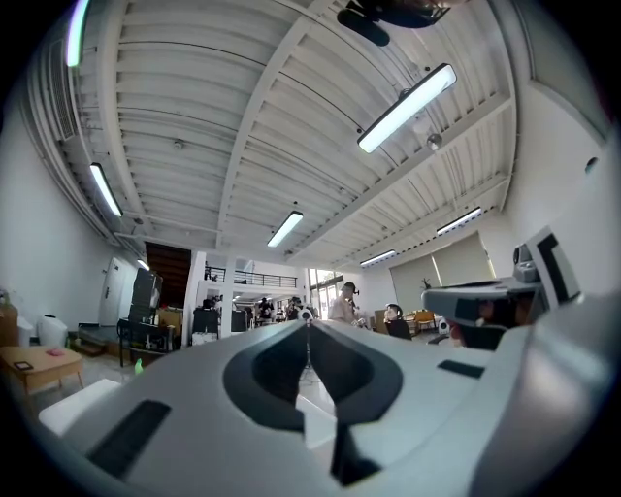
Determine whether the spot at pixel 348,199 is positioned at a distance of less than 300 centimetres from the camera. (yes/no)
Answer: Yes.
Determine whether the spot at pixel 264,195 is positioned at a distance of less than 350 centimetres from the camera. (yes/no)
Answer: Yes.
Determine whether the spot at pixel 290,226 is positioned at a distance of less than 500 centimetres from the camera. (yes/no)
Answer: Yes.
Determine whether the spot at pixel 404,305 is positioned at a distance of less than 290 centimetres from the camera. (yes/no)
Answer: No.
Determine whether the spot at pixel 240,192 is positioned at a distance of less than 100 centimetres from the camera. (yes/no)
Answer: No.
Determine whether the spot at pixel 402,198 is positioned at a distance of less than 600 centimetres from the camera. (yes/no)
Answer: Yes.
